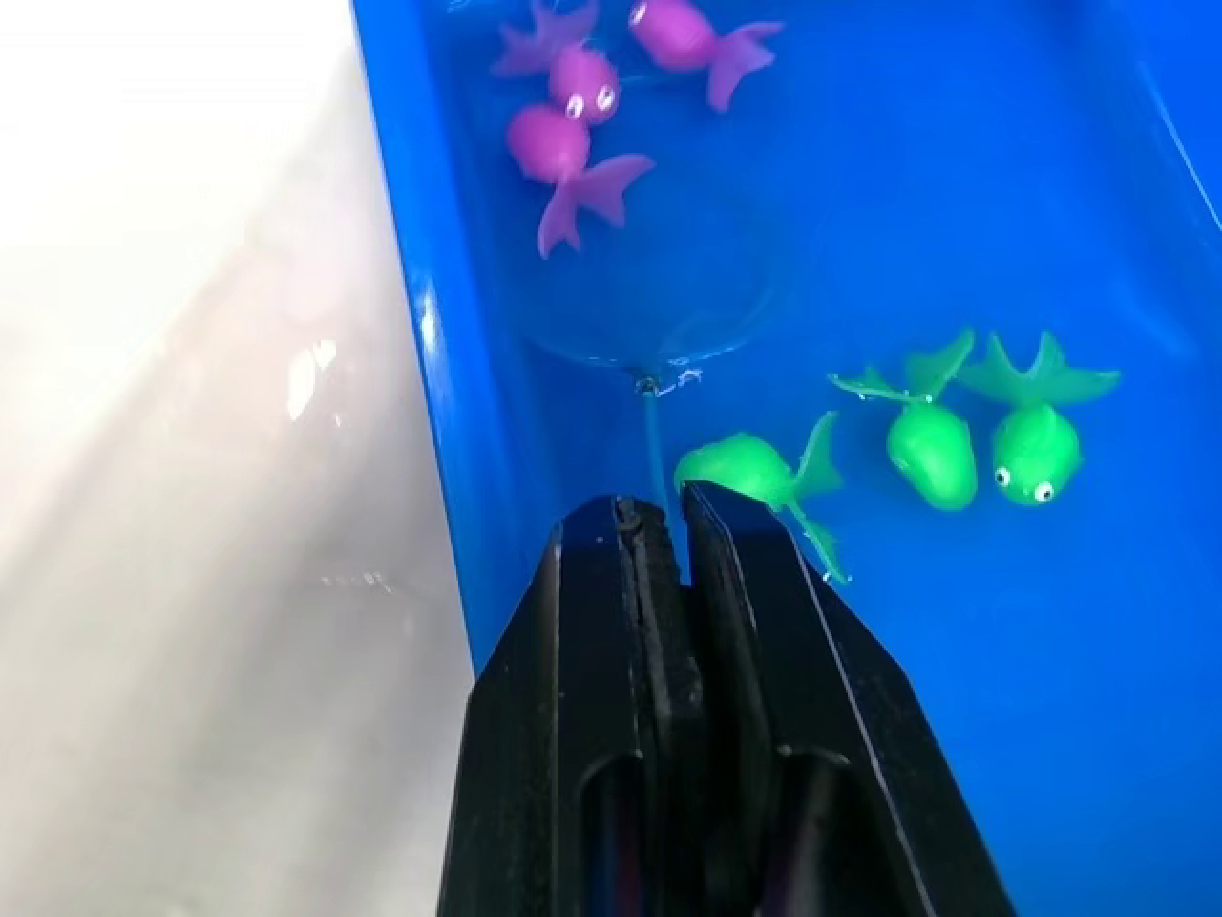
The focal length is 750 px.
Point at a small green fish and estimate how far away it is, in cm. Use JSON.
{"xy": [930, 453], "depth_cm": 15.4}
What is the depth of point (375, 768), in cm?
17.0
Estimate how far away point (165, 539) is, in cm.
18.8
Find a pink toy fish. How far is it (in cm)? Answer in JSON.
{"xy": [548, 144], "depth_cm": 18.0}
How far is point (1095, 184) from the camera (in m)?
0.19
